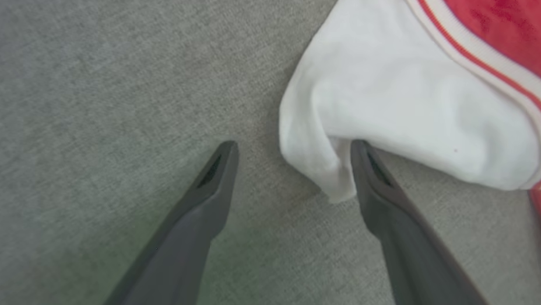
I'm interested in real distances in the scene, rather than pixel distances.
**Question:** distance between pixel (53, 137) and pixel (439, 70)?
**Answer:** Around 14.9 cm, point to point.

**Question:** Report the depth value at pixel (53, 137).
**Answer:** Around 10.0 cm.

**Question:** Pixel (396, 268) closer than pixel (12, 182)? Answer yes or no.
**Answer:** yes

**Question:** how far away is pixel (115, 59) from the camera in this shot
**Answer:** Looks like 10.4 cm.

